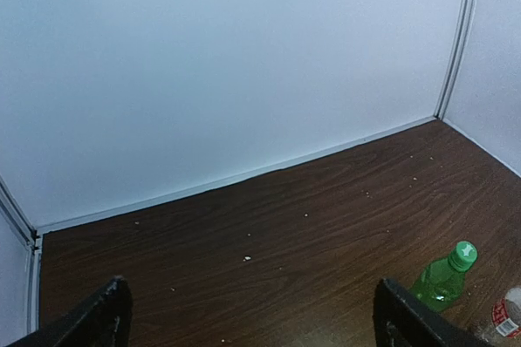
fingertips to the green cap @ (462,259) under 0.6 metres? yes
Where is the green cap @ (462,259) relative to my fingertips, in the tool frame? right: 22.8 centimetres; down: 12.5 centimetres; forward: 11.3 centimetres
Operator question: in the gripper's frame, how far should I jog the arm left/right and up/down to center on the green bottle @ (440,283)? right: 22.1 centimetres; down: 17.0 centimetres
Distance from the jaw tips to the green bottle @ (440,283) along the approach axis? 11.8 centimetres
